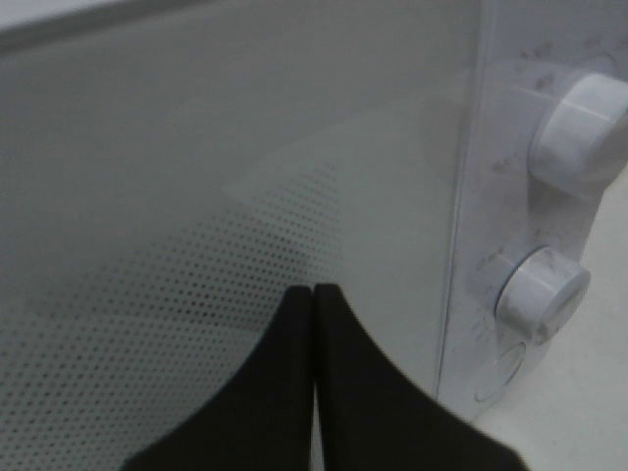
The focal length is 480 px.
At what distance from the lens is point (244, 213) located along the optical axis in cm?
11.0

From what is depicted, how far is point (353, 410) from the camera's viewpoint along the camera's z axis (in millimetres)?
69

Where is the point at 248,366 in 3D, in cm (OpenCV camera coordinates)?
(-1.1, 2.6, 8.3)

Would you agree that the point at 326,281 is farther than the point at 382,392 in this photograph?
Yes

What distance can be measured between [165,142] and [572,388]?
11.39 inches

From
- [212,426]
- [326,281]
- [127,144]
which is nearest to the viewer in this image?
[212,426]

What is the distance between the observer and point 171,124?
92mm

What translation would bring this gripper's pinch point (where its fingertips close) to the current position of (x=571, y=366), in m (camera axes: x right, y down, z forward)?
(0.157, 0.061, 0.176)

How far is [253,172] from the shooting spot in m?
0.107

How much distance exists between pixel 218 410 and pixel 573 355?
297 mm

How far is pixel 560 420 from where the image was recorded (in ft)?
0.897

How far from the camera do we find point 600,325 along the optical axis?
12.46 inches

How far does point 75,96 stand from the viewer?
3.18 inches

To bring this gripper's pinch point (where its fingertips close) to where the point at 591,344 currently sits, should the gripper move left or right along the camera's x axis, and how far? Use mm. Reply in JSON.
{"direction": "right", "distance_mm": 175}

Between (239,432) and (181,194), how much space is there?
0.051 m

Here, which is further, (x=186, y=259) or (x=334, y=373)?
(x=186, y=259)

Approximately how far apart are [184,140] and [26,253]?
0.035 meters

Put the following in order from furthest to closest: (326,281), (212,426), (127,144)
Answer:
(326,281) > (127,144) > (212,426)

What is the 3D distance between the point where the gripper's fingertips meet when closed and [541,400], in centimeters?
22.4

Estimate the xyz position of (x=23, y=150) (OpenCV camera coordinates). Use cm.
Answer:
(-4.7, -1.0, 8.0)

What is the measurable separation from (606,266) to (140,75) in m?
0.367

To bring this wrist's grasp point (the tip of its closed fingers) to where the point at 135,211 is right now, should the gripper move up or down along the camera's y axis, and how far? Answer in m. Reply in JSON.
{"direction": "up", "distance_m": 0.032}

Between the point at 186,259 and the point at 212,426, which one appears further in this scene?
the point at 186,259

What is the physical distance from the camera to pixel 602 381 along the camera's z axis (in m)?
0.287

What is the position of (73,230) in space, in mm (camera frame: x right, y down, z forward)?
(-44, 3, 90)

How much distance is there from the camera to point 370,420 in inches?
2.60
